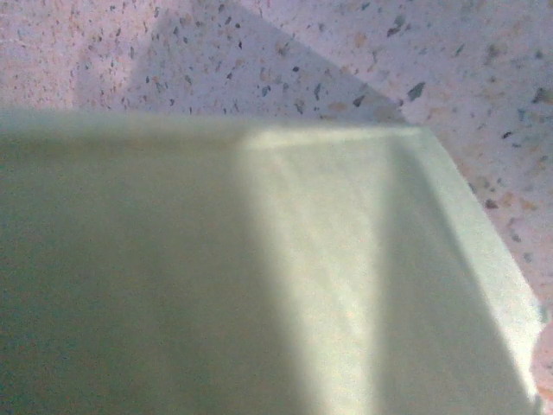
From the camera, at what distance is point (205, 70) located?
3.90 inches

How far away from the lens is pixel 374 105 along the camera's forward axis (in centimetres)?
7.0

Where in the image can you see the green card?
[260, 277]

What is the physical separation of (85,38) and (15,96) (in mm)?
109

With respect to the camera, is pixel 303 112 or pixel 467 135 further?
pixel 303 112

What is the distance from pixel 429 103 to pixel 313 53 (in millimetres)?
29

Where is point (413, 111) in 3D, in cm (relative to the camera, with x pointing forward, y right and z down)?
(6.5, 2.6, -1.9)

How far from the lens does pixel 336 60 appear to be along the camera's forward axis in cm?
7.3

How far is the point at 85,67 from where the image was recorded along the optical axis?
0.145 metres

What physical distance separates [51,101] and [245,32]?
14.2cm

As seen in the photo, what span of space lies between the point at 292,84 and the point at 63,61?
136mm

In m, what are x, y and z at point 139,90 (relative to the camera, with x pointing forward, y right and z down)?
(0.122, -0.050, -0.044)

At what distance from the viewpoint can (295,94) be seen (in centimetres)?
8.1

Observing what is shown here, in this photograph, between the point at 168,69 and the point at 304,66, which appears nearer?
the point at 304,66

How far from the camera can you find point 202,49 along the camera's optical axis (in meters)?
0.098

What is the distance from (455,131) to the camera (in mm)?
61

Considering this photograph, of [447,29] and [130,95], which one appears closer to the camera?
[447,29]

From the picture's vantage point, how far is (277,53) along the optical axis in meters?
0.082
